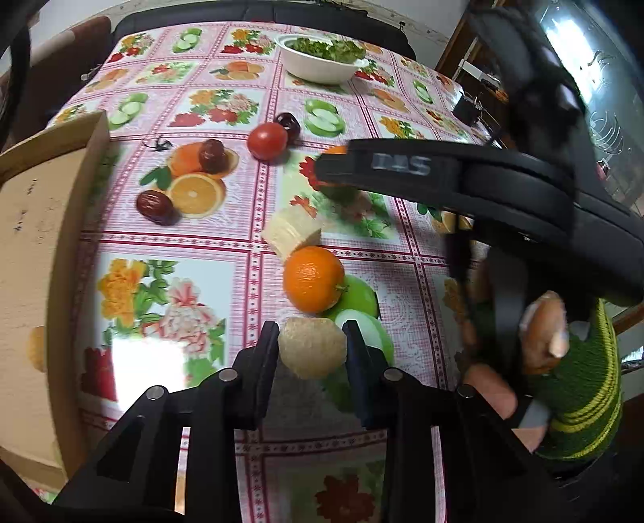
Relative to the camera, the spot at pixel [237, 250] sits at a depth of 6.0 inches.
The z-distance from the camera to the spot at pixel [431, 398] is 2.7 inches.
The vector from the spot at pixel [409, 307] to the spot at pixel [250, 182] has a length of 5.9 inches.
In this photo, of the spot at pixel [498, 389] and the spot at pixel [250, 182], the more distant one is the spot at pixel [250, 182].
